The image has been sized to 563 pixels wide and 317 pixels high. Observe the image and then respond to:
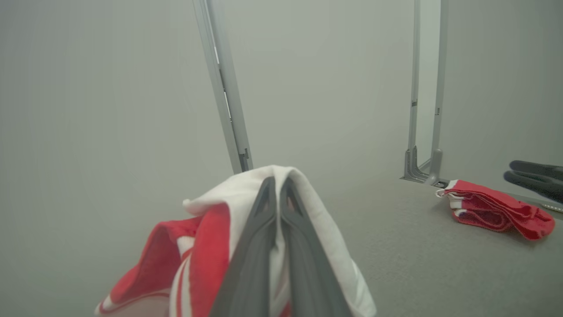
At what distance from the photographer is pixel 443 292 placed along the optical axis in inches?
11.08

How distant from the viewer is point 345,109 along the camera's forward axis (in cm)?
87.4

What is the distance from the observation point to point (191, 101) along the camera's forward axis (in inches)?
21.98

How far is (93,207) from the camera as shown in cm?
48.1

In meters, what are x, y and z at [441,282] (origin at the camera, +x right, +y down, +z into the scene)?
(0.226, 0.161, 0.294)

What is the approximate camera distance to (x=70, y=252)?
18.51 inches

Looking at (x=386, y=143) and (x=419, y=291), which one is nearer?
(x=419, y=291)

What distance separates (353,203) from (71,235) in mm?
663

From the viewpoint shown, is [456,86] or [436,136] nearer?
[456,86]

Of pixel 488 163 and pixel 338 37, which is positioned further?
pixel 488 163

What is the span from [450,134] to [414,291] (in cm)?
99.7

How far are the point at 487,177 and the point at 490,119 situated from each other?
25.8cm

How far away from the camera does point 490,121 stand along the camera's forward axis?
0.836 m

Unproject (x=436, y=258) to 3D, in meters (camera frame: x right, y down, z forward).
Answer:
(0.247, 0.143, 0.336)

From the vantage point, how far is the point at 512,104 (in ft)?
2.483

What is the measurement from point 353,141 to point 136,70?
2.623 ft

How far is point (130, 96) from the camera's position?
48.2 centimetres
